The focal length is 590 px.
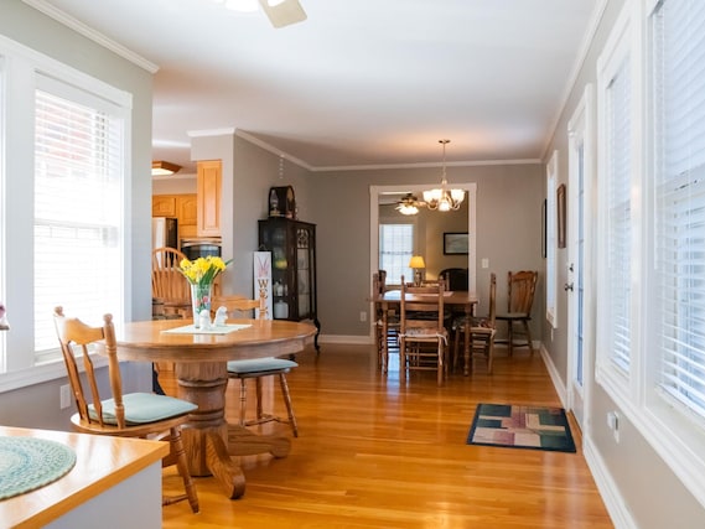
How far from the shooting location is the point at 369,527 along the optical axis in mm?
2409

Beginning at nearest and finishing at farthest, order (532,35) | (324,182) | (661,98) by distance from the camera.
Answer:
(661,98) < (532,35) < (324,182)

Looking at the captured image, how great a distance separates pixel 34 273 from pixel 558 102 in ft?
13.1

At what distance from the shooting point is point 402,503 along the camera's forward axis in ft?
8.72

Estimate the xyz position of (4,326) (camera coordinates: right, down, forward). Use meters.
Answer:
(-0.61, 0.11, 1.02)

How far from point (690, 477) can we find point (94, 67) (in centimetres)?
345

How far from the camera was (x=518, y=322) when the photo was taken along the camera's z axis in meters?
7.59

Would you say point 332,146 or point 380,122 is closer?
point 380,122

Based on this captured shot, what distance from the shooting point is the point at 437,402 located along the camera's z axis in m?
4.59

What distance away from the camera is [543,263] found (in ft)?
23.7

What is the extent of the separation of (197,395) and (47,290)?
3.34 ft

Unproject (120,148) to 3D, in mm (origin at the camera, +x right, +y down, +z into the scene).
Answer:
(-1429, -718, 3616)

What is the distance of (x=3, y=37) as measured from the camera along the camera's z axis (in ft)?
9.04

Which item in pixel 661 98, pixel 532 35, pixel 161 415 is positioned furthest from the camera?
pixel 532 35

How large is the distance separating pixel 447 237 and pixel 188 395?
9.15 m

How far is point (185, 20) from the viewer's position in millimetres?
3167

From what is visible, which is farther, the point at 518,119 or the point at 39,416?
the point at 518,119

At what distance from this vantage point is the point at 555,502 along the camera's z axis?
270 centimetres

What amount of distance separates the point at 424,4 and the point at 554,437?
8.58 feet

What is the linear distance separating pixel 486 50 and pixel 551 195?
9.26 ft

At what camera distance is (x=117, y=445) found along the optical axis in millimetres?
1068

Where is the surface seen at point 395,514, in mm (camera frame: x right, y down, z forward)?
(185, 1070, 2537)

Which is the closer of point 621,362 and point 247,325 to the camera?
point 621,362
